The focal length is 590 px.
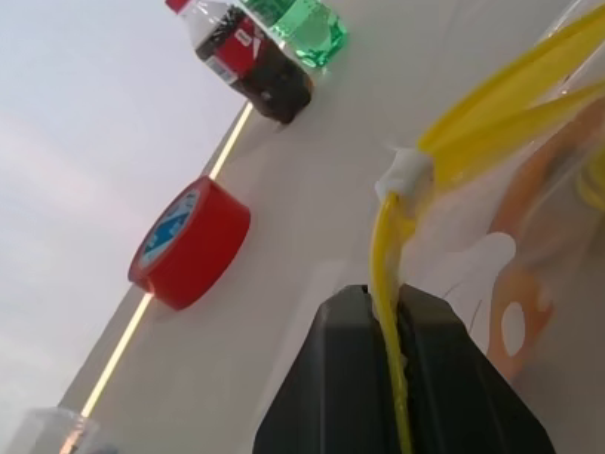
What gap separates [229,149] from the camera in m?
0.73

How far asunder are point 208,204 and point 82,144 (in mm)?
440

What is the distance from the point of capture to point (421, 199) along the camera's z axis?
0.09 m

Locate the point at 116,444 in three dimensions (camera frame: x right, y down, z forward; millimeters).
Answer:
(-142, 166, 442)

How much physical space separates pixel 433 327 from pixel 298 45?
592 mm

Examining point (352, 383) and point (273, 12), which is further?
point (273, 12)

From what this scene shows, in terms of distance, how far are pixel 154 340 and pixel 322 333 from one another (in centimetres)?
47.8

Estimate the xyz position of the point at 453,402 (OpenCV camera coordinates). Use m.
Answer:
(0.017, 0.019, 0.063)

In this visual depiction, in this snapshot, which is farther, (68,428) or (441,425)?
(68,428)

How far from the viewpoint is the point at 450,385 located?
0.07 metres

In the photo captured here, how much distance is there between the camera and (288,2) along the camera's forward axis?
23.37 inches

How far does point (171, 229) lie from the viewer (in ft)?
1.71

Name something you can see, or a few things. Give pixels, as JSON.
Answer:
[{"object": "clear plastic bag", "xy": [543, 208]}]

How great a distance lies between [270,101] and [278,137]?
0.04 meters

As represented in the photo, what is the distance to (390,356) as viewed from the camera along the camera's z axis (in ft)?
0.23

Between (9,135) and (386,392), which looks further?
(9,135)

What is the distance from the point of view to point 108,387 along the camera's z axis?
539mm

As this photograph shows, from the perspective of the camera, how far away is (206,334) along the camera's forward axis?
44.1cm
